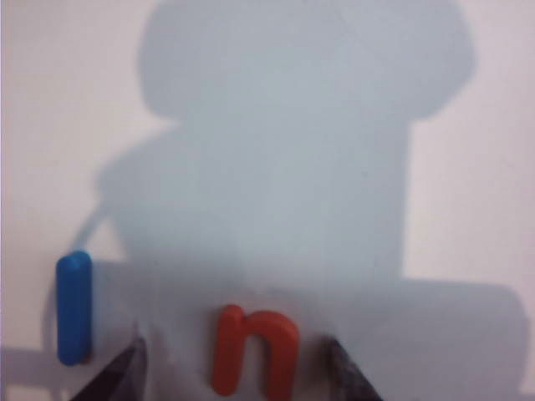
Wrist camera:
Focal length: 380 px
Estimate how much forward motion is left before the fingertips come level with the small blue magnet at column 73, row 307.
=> 0.3 inches.
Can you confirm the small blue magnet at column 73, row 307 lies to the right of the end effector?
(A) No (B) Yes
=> (A) No
